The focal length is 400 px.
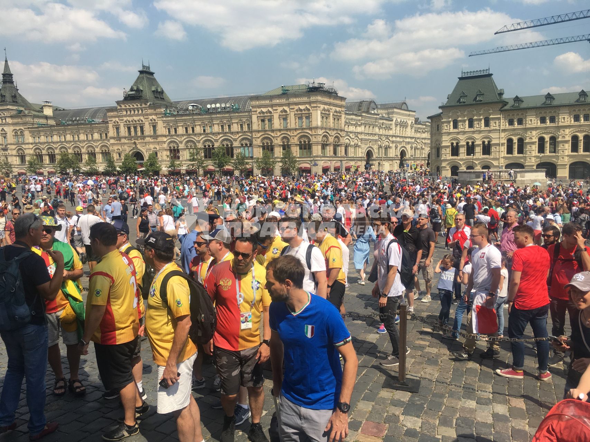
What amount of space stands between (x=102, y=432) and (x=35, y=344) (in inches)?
44.2

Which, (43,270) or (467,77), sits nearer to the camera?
(43,270)

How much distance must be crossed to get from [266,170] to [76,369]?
61.8 m

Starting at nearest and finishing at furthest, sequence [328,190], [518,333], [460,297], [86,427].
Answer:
[86,427]
[518,333]
[460,297]
[328,190]

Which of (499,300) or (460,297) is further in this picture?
(460,297)

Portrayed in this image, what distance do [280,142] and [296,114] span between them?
212 inches

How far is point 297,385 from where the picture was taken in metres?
2.84

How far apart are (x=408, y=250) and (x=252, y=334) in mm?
4662

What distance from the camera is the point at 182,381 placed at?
341 centimetres

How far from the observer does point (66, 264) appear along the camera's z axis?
4613 millimetres

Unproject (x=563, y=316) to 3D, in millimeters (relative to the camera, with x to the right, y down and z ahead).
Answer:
(3780, 1350, 5676)

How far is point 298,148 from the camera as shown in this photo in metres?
67.5

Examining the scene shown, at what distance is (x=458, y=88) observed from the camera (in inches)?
2576

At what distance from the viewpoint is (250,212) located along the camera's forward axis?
510 inches

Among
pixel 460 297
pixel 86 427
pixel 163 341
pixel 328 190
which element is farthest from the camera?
pixel 328 190

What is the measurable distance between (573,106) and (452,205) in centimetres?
5250

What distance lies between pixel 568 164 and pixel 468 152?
13.6m

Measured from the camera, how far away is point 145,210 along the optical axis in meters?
12.6

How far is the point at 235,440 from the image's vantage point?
3977mm

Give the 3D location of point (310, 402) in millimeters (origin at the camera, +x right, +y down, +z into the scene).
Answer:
(110, 1260, 2797)

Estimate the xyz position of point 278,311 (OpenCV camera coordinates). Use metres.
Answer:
(-0.12, 0.65, 2.91)

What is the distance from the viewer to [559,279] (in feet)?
18.1
